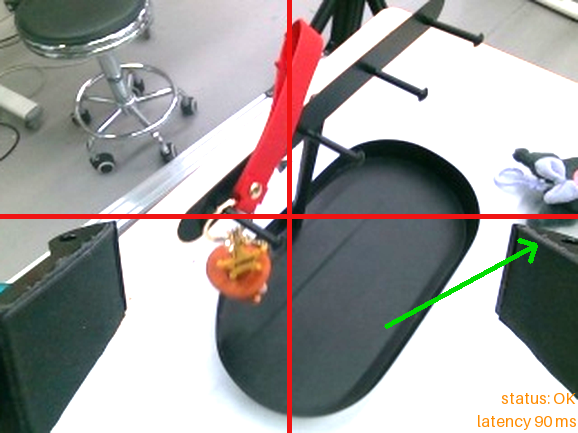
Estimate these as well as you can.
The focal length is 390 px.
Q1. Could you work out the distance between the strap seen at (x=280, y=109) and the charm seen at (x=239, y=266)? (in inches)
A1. 4.1

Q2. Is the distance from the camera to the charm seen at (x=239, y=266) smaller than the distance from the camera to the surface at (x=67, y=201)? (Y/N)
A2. Y

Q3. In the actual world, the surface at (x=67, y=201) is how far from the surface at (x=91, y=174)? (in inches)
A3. 4.3

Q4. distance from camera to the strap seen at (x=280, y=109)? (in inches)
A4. 7.2

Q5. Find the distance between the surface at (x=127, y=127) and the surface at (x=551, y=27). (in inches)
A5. 65.8

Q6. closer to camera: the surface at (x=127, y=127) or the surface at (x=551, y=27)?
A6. surface at (x=127, y=127)

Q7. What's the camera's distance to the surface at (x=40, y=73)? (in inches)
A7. 55.6

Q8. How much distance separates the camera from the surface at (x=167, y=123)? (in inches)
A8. 51.0

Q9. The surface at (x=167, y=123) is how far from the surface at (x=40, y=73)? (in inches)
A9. 22.7

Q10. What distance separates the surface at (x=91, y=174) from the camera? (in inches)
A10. 47.0

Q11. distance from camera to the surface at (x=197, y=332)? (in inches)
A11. 13.5

